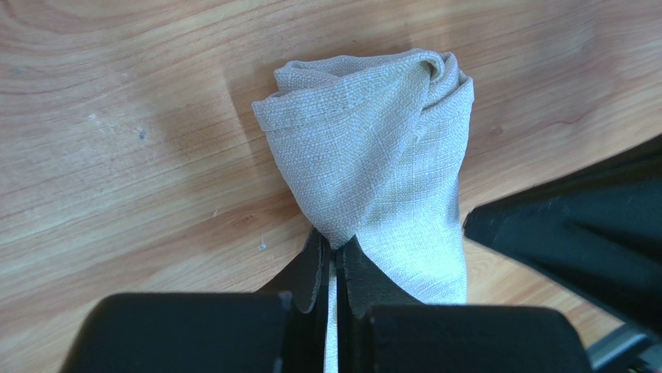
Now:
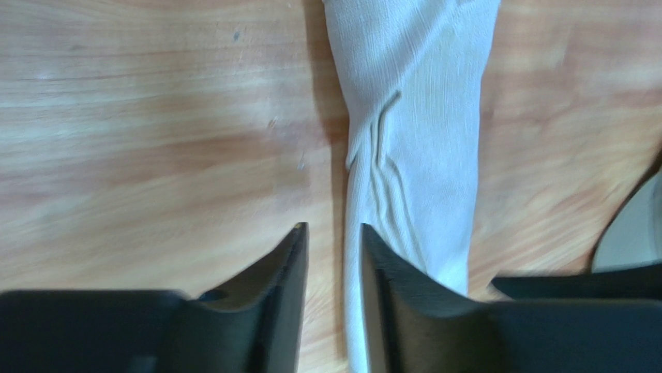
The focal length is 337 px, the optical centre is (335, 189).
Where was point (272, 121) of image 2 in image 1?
[214, 211]
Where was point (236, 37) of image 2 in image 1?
[141, 137]
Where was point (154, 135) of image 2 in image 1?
[80, 258]
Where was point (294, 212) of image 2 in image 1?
hidden
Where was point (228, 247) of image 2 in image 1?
hidden
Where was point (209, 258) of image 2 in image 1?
hidden
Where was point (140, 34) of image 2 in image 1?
[28, 164]
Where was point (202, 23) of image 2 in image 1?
[97, 133]
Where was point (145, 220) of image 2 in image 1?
hidden
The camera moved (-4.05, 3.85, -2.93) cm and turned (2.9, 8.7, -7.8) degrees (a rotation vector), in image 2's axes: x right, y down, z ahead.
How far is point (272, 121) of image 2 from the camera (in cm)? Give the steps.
Same point in image 1: (214, 211)
Lens distortion: small
Corrected for the turn = (214, 211) rotated by (-2.9, -8.7, 7.8) degrees = (149, 209)
Parallax in x = 149 - 272 = -123 px
Pixels from centre = 149 - 335 = -186 px
Depth = (focal length * move right - pixels from centre * move ahead) / parallax = (337 * (-4.05) - (-186) * (-2.93)) / (-123) = (-1364.85 - 544.98) / (-123) = -1909.83 / (-123) = 15.5 cm
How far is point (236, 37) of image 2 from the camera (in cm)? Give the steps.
Same point in image 1: (141, 137)
Lens distortion: small
Corrected for the turn = (141, 137) rotated by (-2.9, -8.7, 7.8) degrees = (77, 118)
Parallax in x = 77 - 236 = -159 px
Pixels from centre = 77 - 335 = -258 px
Depth = (focal length * move right - pixels from centre * move ahead) / parallax = (337 * (-4.05) - (-258) * (-2.93)) / (-159) = (-1364.85 - 755.94) / (-159) = -2120.79 / (-159) = 13.3 cm
